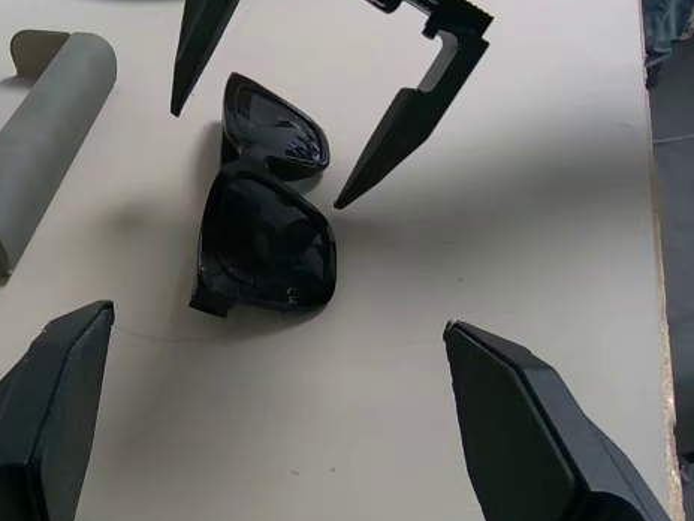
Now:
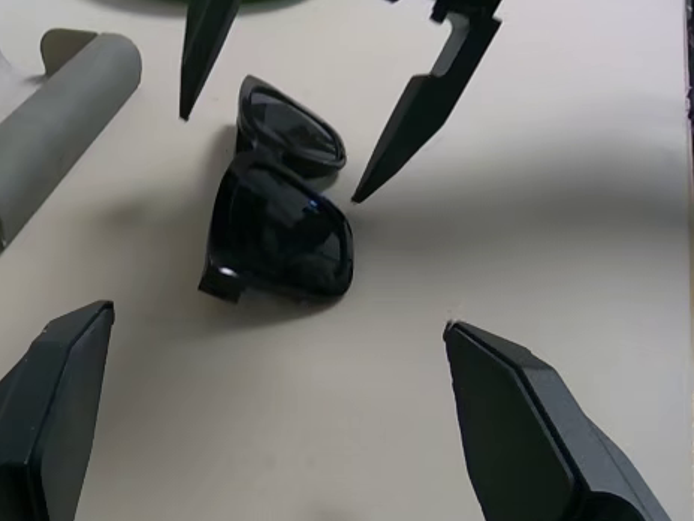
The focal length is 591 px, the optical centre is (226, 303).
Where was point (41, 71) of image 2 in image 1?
[12, 73]
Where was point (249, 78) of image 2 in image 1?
[234, 77]
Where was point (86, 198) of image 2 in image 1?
[80, 214]
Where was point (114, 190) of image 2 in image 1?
[107, 204]
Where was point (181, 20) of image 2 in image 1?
[147, 4]
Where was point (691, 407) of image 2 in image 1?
[662, 387]
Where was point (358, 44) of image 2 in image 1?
[327, 23]
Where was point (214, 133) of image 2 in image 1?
[201, 131]
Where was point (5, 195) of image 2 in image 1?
[6, 224]
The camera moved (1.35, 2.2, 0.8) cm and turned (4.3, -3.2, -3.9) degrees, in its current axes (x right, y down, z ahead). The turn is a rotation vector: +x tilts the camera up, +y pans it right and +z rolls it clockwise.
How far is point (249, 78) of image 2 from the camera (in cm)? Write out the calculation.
Same point in image 1: (234, 77)
Lens distortion: small
Without the rotation = (234, 77) rotated by (-4.3, 3.2, 3.9) degrees = (280, 128)
Shift in y = 128 - 78 = 50 px
Pixels from centre = 128 - 303 = -175 px
Depth = (focal length * move down - pixels from centre * move ahead) / shift = (591 * 2.2 - (-175) * 0.8) / 50 = (1300.2 - (-140)) / 50 = 1440.2 / 50 = 28.8 cm
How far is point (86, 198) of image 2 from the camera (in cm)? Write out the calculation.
Same point in image 1: (80, 214)
Lens distortion: small
Without the rotation = (80, 214) rotated by (-4.3, 3.2, 3.9) degrees = (120, 251)
Shift in y = 251 - 198 = 53 px
Pixels from centre = 251 - 303 = -52 px
Depth = (focal length * move down - pixels from centre * move ahead) / shift = (591 * 2.2 - (-52) * 0.8) / 53 = (1300.2 - (-41.6)) / 53 = 1341.8 / 53 = 25.3 cm
